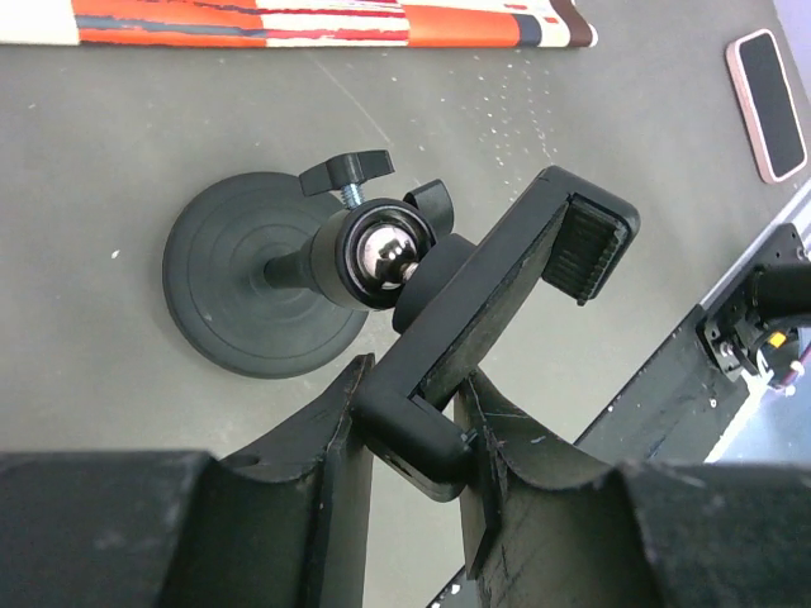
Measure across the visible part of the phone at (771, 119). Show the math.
Physical span ≈ 15.2 cm
Opposite edges: (747, 36), (788, 176)
Span in pixels = √((788 - 747)² + (176 - 36)²) = 146 px
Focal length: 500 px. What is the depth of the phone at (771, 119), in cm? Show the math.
Distance = focal length · physical span / span in pixels = 500 · 15.2 / 146 = 52.1 cm
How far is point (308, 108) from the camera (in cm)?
29.9
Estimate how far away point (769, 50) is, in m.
0.520
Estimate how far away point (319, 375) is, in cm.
29.6
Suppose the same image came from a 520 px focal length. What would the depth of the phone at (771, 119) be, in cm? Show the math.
Distance = focal length · physical span / span in pixels = 520 · 15.2 / 146 = 54.1 cm
